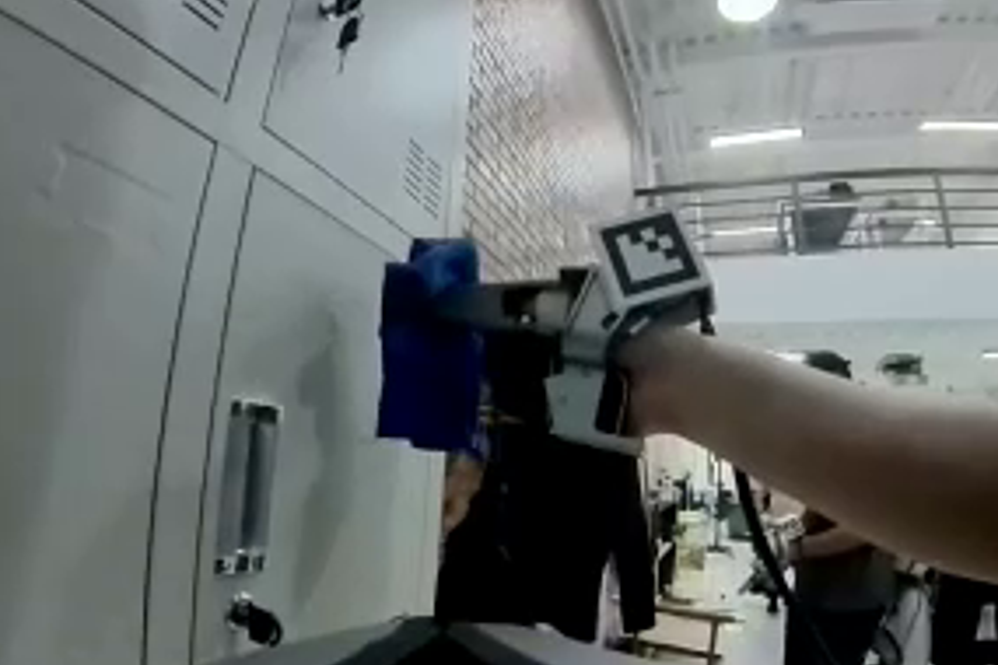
[request] How wide does the hand have to open to take the cloth at 435,344 in mm? Return JSON.
[reply] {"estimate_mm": 72}
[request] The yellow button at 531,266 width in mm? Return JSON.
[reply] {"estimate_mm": null}
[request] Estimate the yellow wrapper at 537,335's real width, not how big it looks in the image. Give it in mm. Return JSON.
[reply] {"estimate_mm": null}
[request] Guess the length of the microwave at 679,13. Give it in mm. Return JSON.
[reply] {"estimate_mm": null}
